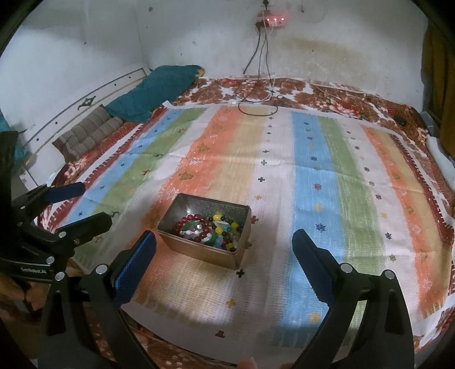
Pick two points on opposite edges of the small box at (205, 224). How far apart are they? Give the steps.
Physical size ≈ 10.8 cm
Opposite edges: (196, 258), (212, 199)
Size in pixels = √((212 - 196)² + (258 - 199)²) = 61 px
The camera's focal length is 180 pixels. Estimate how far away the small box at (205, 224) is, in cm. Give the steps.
Depth = focal length · physical size / size in pixels = 180 · 10.8 / 61 = 31.9 cm
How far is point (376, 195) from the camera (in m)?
0.333
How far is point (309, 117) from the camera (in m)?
0.633
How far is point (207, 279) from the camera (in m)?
0.256
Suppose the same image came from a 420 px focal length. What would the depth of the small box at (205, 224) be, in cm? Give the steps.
Depth = focal length · physical size / size in pixels = 420 · 10.8 / 61 = 74.4 cm
